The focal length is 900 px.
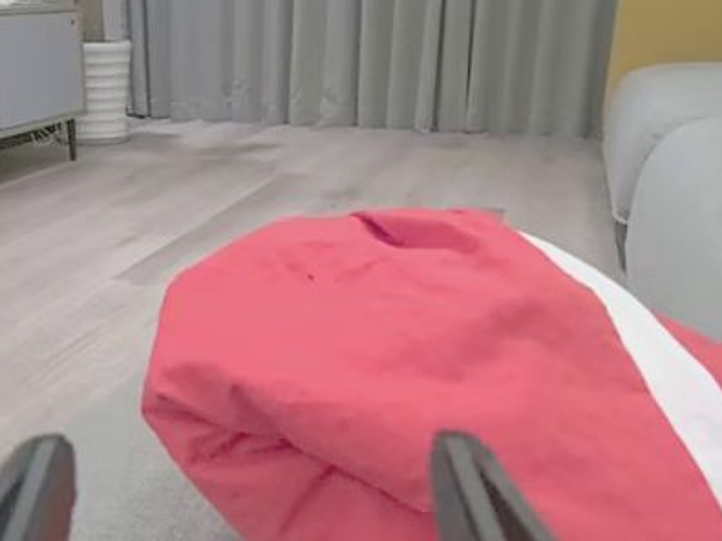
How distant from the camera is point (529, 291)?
313mm

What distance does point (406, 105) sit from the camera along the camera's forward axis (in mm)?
3813

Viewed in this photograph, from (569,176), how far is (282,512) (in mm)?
2786

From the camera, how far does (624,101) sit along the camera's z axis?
248.7 cm

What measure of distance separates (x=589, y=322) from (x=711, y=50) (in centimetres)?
279.5

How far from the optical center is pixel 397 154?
321.7cm

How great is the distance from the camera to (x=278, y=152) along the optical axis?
324.1cm

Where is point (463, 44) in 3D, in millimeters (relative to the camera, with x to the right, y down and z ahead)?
(390, -871, 3725)

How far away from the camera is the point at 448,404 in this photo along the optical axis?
0.874 ft

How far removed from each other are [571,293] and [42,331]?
134.7 centimetres

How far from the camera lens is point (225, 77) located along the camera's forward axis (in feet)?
12.858

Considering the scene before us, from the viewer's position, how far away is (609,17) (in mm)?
3601

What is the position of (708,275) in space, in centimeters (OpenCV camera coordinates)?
(31.7, 0.8, 87.2)

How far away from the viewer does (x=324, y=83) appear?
385.4 centimetres

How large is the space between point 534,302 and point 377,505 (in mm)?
91

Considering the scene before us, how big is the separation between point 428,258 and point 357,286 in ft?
0.118

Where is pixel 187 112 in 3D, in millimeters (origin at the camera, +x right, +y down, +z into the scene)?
(-763, -688, 3987)

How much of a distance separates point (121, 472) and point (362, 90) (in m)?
3.560
